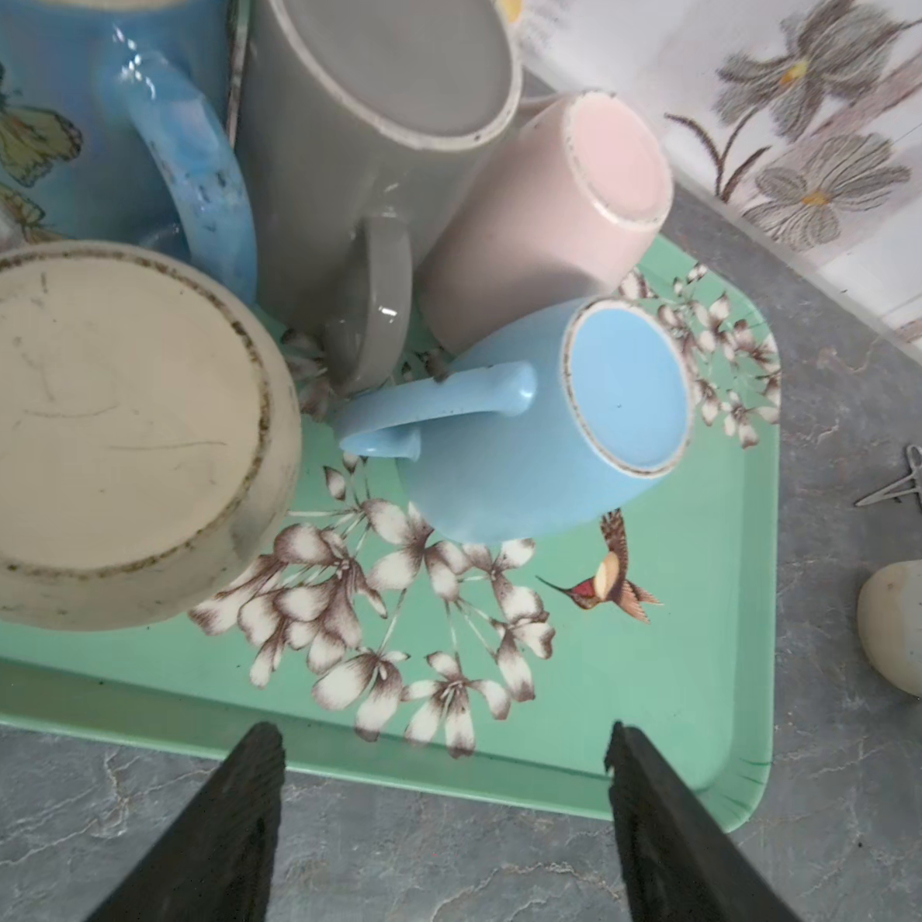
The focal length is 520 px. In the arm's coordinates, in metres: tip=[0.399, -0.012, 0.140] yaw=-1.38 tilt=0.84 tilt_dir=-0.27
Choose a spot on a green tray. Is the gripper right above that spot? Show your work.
Green tray: at (688, 621)
Where the gripper would land: (301, 671)
Gap right in the picture ≈ 0.216 m
Gap up in the picture ≈ 0.014 m
Picture right, in the arm's axes = (cos(yaw), sin(yaw)) = (cos(-1.38), sin(-1.38)) = (0.190, -0.982)
Picture up, in the arm's axes = (-sin(yaw), cos(yaw)) = (0.982, 0.190)
Move = gap right · picture right + gap up · picture up = 0.216 · (0.190, -0.982) + 0.014 · (0.982, 0.190) = (0.055, -0.209) m
Target = tip + move = (0.399, -0.012) + (0.055, -0.209) = (0.454, -0.221) m
Length of the move = √(0.055² + (-0.209)²) = 0.216 m
Lined up (within 0.02 m)? 0.216 ≥ 0.02, so no
